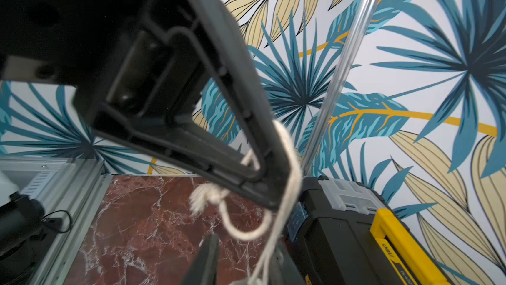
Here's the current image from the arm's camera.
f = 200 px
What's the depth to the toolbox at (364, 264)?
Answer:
29.4 centimetres
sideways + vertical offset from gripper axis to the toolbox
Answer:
18.1 centimetres to the right, 20.8 centimetres down
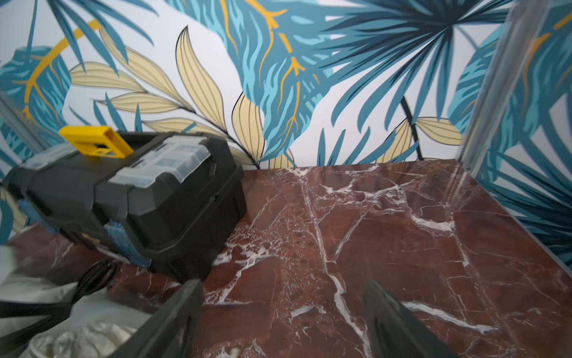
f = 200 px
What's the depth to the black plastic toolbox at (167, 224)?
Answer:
26.1 centimetres
